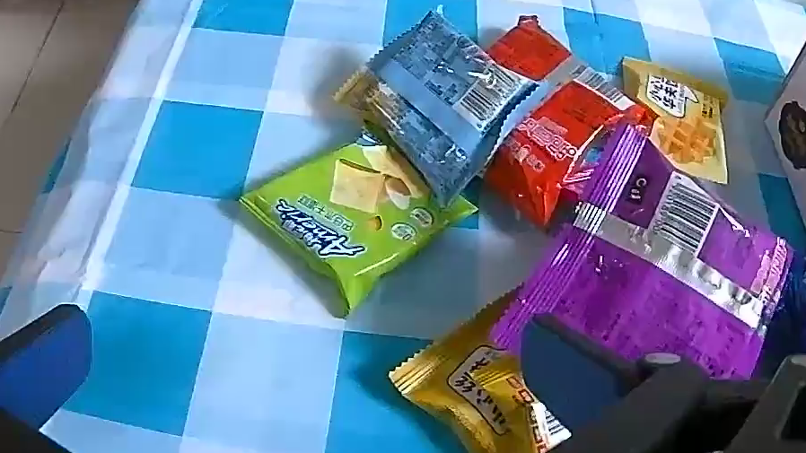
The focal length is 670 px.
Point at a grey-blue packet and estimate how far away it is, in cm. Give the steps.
Pixel: (435, 100)
Edge pixels: (396, 149), (484, 52)
Span in the image = sqrt((484 - 396)^2 + (149 - 52)^2) = 131 px
Physical span: about 5.8 cm
Depth = focal length * physical span / span in the image = 670 * 5.8 / 131 = 29.7 cm
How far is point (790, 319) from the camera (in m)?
0.216
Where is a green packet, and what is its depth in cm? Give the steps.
Pixel: (337, 226)
Edge pixels: (316, 154), (403, 263)
Span in the image = sqrt((403 - 316)^2 + (263 - 154)^2) = 139 px
Physical span: about 6.2 cm
Depth = focal length * physical span / span in the image = 670 * 6.2 / 139 = 29.9 cm
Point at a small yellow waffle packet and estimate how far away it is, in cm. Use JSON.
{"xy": [679, 118], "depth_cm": 31.0}
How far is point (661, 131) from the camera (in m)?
0.304
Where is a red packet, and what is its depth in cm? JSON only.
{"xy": [553, 146], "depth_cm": 27.7}
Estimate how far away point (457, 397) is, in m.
0.230
